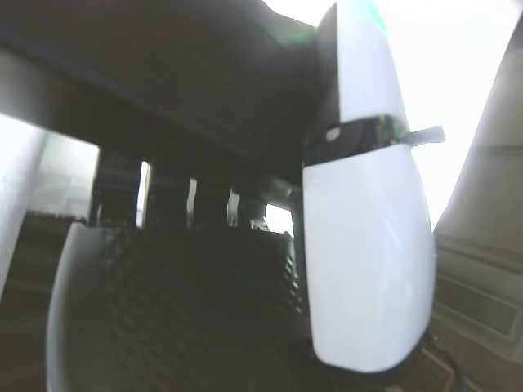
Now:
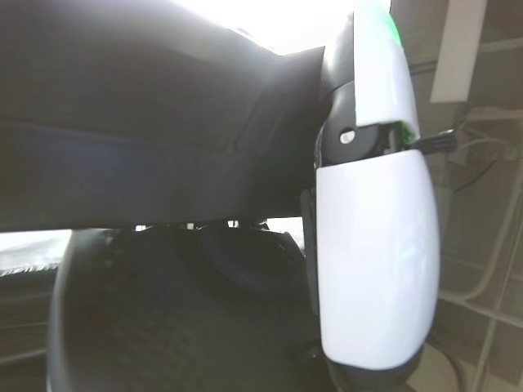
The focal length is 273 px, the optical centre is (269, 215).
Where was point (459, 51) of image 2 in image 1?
out of view
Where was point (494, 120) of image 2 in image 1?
out of view
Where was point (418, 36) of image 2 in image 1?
out of view
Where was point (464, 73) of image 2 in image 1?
out of view
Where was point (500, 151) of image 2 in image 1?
out of view
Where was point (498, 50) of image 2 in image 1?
out of view
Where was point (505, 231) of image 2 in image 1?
out of view
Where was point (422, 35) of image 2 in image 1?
out of view
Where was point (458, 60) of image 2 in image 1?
out of view
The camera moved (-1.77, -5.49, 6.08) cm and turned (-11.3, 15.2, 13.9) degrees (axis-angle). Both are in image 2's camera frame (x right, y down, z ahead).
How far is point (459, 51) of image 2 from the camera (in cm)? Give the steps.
In image 1: out of view, so can't triangulate
Depth ~ 155.0 cm
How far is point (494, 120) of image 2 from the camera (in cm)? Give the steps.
In image 1: out of view, so can't triangulate
Depth ~ 183.2 cm
